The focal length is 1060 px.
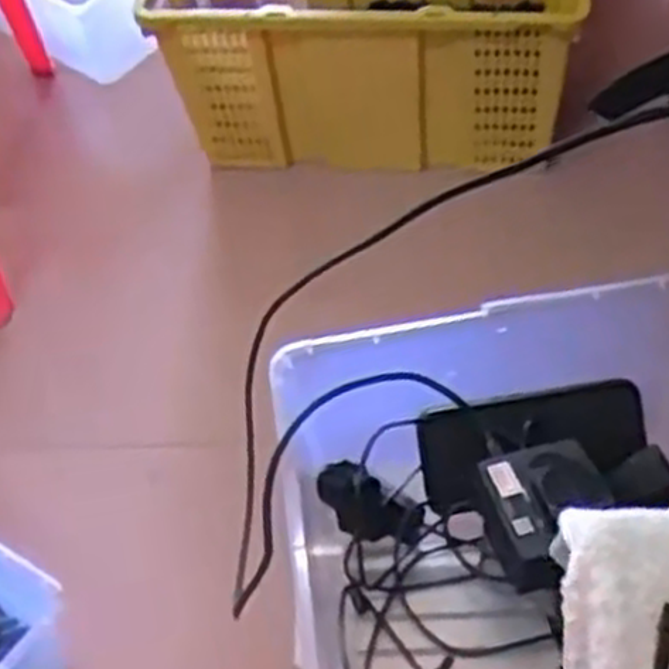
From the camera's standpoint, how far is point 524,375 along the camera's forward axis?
0.761 meters

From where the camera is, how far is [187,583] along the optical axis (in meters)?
1.029

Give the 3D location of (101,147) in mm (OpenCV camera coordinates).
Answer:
(-304, -245, 1397)

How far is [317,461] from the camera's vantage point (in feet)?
2.410

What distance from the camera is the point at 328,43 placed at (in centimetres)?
114.2

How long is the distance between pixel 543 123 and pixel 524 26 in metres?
0.146

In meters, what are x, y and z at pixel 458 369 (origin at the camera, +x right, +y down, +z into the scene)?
(0.088, 0.025, 0.747)

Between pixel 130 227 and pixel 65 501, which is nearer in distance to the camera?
pixel 65 501

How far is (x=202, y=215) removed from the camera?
4.505 ft

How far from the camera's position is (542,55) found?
1.127 metres

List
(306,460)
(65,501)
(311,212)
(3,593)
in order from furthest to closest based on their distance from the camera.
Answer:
(311,212) → (65,501) → (3,593) → (306,460)

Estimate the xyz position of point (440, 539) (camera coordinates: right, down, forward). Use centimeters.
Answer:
(7.7, 14.8, 76.6)

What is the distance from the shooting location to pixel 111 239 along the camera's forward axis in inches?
55.35

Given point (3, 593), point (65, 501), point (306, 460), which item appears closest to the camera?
point (306, 460)

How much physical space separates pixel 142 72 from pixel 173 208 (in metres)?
0.180

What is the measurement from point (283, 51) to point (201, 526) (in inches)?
20.36

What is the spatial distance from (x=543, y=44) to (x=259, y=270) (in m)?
0.466

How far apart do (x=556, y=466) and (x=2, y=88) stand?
101.6cm

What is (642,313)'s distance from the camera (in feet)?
2.388

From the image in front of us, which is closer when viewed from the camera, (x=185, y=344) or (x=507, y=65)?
(x=507, y=65)

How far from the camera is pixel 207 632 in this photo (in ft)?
3.320

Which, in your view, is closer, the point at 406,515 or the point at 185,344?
the point at 406,515

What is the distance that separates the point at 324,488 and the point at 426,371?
0.353ft
